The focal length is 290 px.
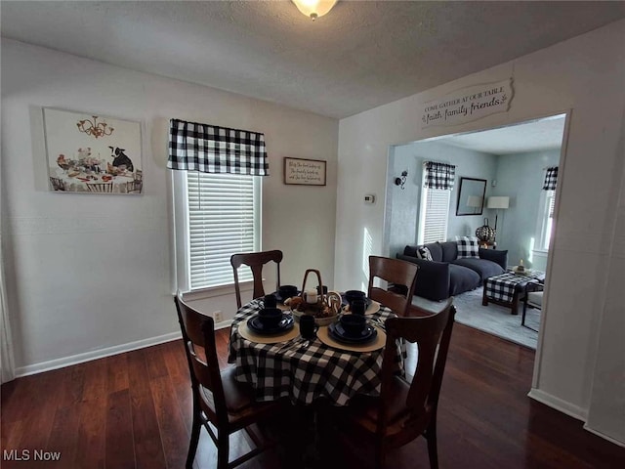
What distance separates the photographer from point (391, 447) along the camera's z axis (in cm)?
125

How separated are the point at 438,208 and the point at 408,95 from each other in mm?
2857

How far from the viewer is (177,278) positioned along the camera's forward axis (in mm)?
2809

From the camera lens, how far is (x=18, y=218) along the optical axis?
2135 millimetres

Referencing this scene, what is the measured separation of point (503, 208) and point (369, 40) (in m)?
5.60

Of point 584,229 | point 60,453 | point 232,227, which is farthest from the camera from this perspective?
point 232,227

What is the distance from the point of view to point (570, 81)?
188 cm

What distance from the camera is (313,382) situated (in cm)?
124

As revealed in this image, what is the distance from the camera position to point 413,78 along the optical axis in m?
2.48

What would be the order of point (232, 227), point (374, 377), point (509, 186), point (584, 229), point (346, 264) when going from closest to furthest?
point (374, 377)
point (584, 229)
point (232, 227)
point (346, 264)
point (509, 186)

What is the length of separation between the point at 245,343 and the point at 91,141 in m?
2.14

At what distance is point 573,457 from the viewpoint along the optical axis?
1620mm

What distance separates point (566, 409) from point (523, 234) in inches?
191

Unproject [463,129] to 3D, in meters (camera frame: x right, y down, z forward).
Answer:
(1.29, -0.90, 2.46)

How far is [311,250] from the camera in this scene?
12.2 feet

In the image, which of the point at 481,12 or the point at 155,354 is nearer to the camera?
the point at 481,12

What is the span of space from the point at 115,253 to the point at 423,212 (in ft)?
14.4

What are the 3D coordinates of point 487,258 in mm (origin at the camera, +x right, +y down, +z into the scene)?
(3216, 439, 5277)

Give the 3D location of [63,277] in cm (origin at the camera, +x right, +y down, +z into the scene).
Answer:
(-201, 34, 233)

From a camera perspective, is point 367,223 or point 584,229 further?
point 367,223

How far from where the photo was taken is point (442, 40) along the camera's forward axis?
1904 mm

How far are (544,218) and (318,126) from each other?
196 inches

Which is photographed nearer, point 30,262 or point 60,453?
point 60,453
